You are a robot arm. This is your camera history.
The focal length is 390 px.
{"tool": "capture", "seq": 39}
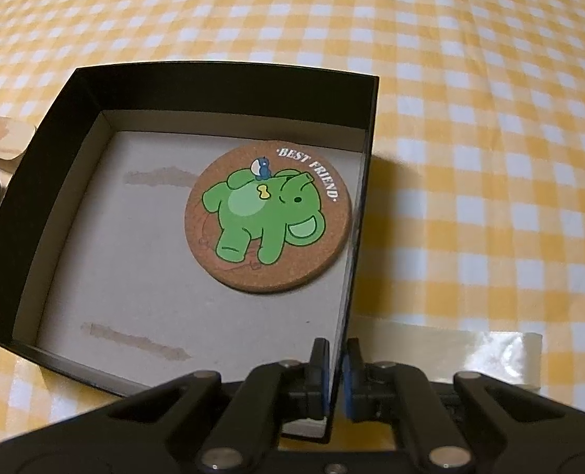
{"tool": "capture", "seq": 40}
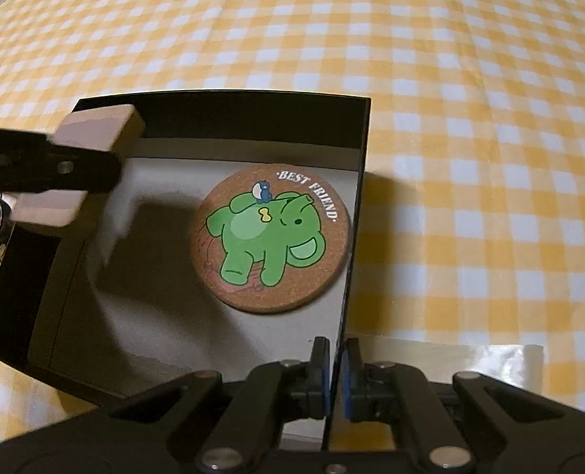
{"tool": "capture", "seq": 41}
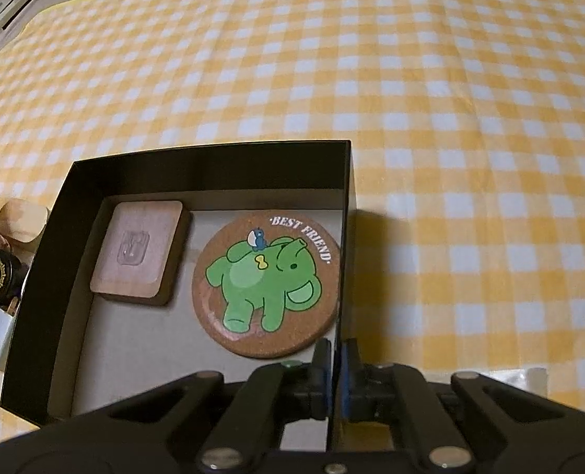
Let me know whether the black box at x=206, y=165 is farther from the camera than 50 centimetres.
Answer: No.
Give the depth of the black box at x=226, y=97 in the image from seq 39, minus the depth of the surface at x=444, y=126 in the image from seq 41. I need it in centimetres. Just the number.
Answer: -5.2
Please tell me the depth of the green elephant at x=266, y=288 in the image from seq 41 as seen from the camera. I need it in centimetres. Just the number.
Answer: 23.6
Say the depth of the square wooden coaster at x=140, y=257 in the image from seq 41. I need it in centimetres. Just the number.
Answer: 25.8
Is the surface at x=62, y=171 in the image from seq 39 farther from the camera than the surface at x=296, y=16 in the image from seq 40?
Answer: No.
